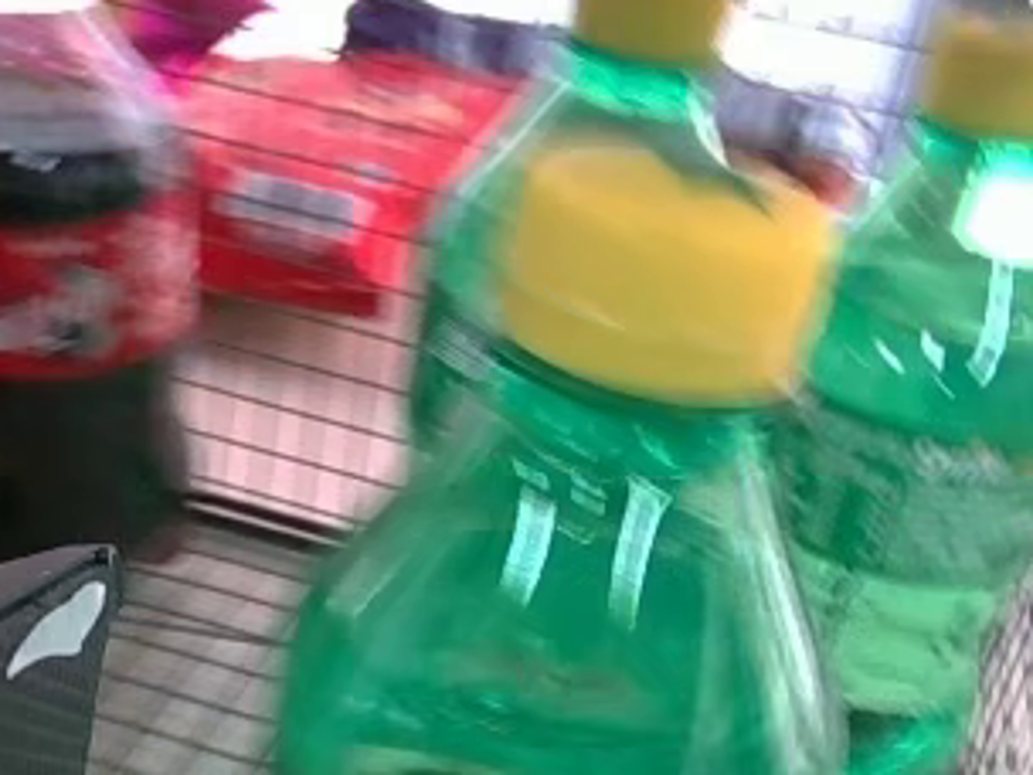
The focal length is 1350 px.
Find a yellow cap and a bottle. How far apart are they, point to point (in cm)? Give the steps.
Yellow cap: pixel (654, 283), depth: about 11.2 cm
Bottle: pixel (555, 752), depth: about 12.7 cm
Gap across the image: about 4.2 cm
Depth gap = 12.7 - 11.2 = 1.5 cm
Total distance = sqrt(gap across the image^2 + depth gap^2) = sqrt(4.2^2 + 1.5^2) = 4.5 cm
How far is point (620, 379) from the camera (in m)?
0.118
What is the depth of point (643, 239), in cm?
11.1
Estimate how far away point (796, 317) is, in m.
0.119
